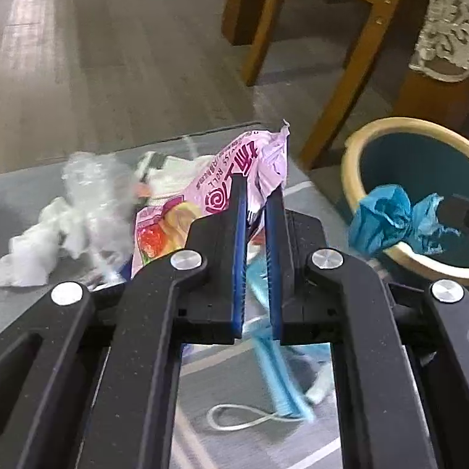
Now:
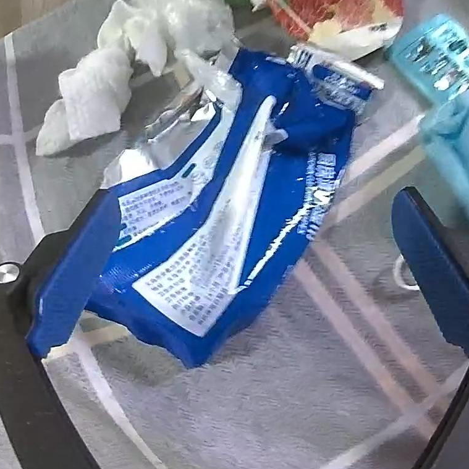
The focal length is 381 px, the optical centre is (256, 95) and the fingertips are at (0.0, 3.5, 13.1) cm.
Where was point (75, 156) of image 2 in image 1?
[13, 291]
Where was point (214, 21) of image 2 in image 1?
[118, 233]
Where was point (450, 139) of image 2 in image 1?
[266, 343]
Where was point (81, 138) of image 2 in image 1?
[20, 285]
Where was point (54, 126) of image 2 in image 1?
[3, 271]
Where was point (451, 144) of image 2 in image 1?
[266, 346]
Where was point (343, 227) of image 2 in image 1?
[184, 380]
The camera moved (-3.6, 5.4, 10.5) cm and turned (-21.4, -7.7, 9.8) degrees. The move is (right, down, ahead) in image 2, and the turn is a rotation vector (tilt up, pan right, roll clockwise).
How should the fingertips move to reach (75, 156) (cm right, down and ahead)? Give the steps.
In image 1: (13, 291)
Lens distortion: too large to triangulate
Depth by eye ≈ 20.2 cm
Right of the camera ≈ -10.6 cm
Down from the camera ≈ 3.5 cm
From the fingertips = (right, down, depth) - fingertips = (-10.6, 3.5, 20.2) - (0.0, 3.5, 13.1) = (-10.6, 0.0, 7.1) cm
Between the fingers? no
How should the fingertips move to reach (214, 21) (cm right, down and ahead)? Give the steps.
In image 1: (118, 233)
Lens distortion: too large to triangulate
Depth by eye ≈ 21.5 cm
Right of the camera = (x - centre x) × depth / focal length = (214 - 256) × 21.5 / 381 = -2.4 cm
Down from the camera = (y - centre y) × depth / focal length = (21 - 95) × 21.5 / 381 = -4.2 cm
From the fingertips = (right, down, depth) - fingertips = (-2.4, -4.2, 21.5) - (0.0, 3.5, 13.1) = (-2.4, -7.7, 8.4) cm
Between the fingers? no
